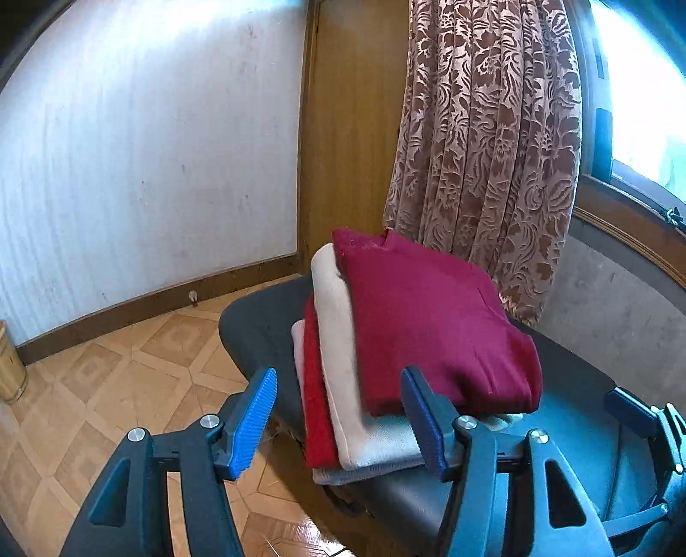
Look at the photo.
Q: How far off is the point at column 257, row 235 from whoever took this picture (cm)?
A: 156.8 centimetres.
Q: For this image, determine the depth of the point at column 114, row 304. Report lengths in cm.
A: 113.7 centimetres.
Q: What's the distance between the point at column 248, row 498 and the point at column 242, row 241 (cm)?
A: 136.4 centimetres.
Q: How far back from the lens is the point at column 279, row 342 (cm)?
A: 51.3 centimetres.
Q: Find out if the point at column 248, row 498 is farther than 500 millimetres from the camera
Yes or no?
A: Yes.
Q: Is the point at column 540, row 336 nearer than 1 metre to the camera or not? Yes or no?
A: Yes.
